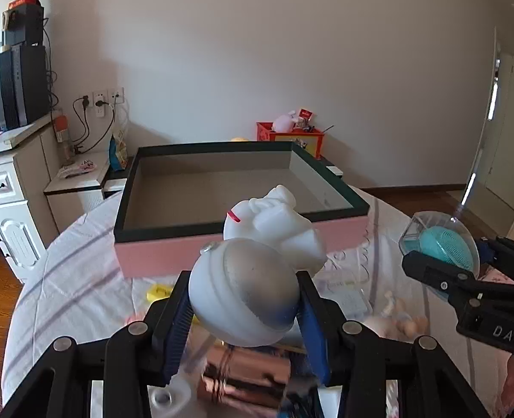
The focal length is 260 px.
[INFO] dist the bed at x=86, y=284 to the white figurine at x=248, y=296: 221 millimetres
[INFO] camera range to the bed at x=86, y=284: 220 millimetres
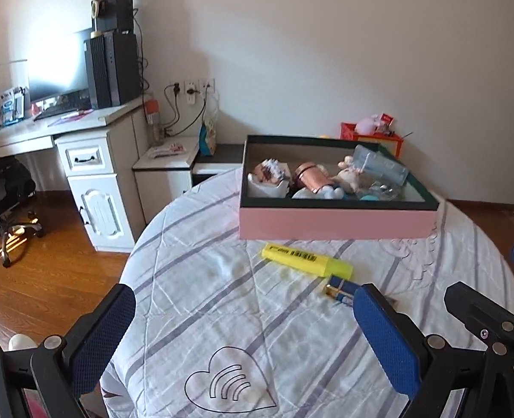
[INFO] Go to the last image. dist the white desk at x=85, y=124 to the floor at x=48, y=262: 874 millimetres
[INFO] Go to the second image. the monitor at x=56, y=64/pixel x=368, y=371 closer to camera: pixel x=368, y=371
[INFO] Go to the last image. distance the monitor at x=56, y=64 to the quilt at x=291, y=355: 1742 millimetres
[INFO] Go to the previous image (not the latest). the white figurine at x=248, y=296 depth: 87 millimetres
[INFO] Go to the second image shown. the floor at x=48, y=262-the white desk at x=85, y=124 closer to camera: the white desk
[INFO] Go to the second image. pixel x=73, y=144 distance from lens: 914 millimetres
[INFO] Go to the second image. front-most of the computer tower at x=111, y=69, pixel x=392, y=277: pixel x=392, y=277
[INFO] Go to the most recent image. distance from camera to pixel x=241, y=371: 183 millimetres
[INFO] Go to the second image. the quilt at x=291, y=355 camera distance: 196 millimetres
